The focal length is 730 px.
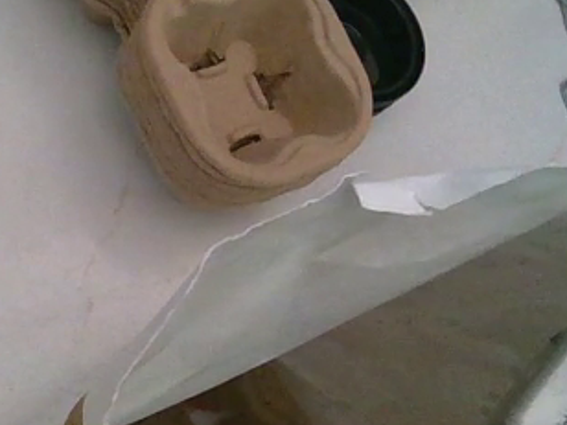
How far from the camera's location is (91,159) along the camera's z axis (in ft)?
1.204

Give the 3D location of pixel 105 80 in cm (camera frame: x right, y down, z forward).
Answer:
(-9.6, -7.2, 38.6)

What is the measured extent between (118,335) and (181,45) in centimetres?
14.3

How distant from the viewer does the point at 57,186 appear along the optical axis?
0.353m

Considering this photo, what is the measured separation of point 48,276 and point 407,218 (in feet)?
0.815

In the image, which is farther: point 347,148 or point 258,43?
point 258,43

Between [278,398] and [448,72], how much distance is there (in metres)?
0.278

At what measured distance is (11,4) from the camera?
374mm

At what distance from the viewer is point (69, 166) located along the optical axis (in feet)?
1.180

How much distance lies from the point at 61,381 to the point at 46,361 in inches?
0.46

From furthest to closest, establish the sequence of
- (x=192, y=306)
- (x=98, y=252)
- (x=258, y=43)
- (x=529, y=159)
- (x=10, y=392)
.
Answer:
(x=529, y=159), (x=258, y=43), (x=98, y=252), (x=10, y=392), (x=192, y=306)

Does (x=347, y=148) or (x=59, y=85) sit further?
(x=59, y=85)

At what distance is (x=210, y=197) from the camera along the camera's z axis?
13.14 inches

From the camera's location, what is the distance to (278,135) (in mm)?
378

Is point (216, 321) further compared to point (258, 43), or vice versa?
point (258, 43)

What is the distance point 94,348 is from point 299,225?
238 millimetres

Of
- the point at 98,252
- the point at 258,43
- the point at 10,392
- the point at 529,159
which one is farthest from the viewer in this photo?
the point at 529,159

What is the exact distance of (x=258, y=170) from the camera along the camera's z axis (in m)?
0.320

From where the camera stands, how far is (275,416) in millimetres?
338

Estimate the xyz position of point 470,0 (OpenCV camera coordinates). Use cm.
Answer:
(13.1, -15.1, 55.1)

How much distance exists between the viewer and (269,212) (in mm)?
412

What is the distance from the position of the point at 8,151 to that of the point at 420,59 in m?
0.242

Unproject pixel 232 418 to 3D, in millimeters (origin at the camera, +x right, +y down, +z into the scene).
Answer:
(-24, 99, 343)
